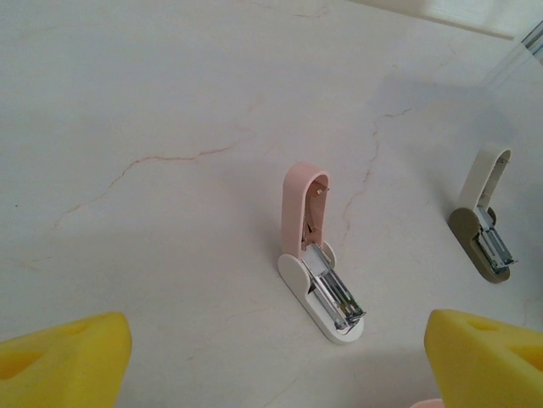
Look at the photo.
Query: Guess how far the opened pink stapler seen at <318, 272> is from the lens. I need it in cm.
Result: 19.9
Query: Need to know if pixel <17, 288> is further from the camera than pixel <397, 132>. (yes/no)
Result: No.
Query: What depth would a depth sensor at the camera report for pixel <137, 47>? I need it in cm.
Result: 28.3
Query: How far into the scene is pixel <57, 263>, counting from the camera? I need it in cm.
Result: 17.4
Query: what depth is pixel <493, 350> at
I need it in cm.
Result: 6.7
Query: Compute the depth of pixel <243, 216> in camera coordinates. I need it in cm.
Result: 22.8
